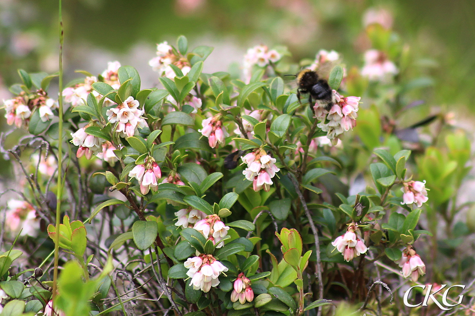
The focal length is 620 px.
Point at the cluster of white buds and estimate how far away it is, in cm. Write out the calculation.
Location: (337, 116)
Opposite edges: (323, 131), (355, 96)
Apparent span = √((355 − 323)² + (131 − 96)²) = 47 px
Actual span ≈ 1.3 cm
Distance = focal length × actual span / apparent span = 620 × 1.3 / 47 = 17.1 cm
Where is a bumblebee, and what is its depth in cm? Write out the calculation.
Location: (314, 88)
Opposite edges: (297, 73), (332, 105)
Apparent span = √((332 − 297)² + (105 − 73)²) = 47 px
Actual span ≈ 1.4 cm
Distance = focal length × actual span / apparent span = 620 × 1.4 / 47 = 18.5 cm
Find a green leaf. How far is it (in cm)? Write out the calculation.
Location: (192, 142)
Opposite edges: (176, 140), (214, 151)
Apparent span = √((214 − 176)² + (151 − 140)²) = 40 px
Actual span ≈ 1.2 cm
Distance = focal length × actual span / apparent span = 620 × 1.2 / 40 = 18.6 cm
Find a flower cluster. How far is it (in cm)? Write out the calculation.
Location: (27, 108)
Opposite edges: (5, 113), (56, 102)
Apparent span = √((56 − 5)² + (113 − 102)²) = 52 px
Actual span ≈ 1.6 cm
Distance = focal length × actual span / apparent span = 620 × 1.6 / 52 = 19.1 cm
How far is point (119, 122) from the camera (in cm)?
17.2
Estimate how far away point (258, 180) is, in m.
0.174
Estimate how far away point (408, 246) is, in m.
0.183
